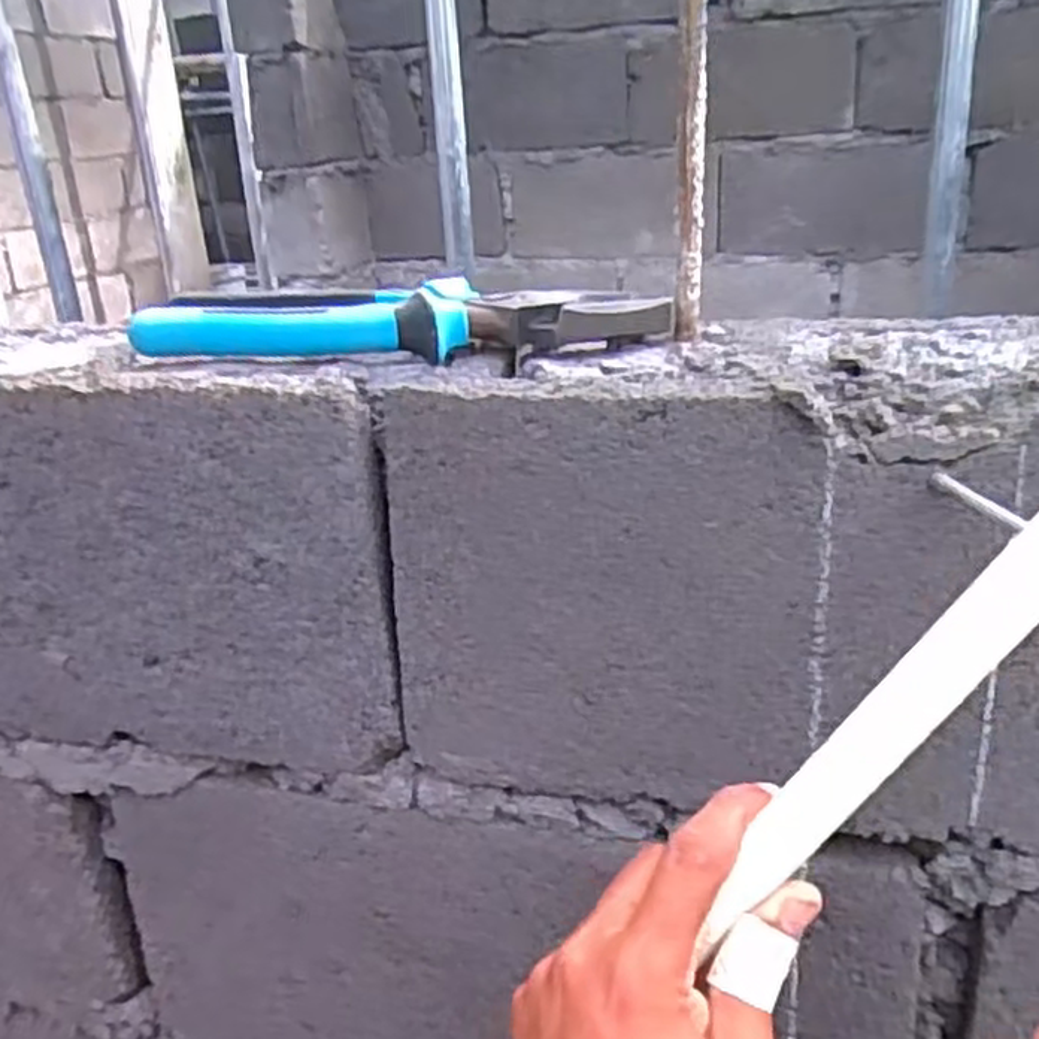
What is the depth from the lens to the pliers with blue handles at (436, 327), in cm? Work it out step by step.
Edge pixels: (127, 323), (675, 320)
Physical size parallel to the image plane ≈ 23.4 cm
Apparent size = √((675 - 127)² + (323 - 320)²) = 548 px
Focal length ≈ 1010 px
Depth = focal length · physical size / apparent size = 1010 · 23.4 / 548 = 43.1 cm
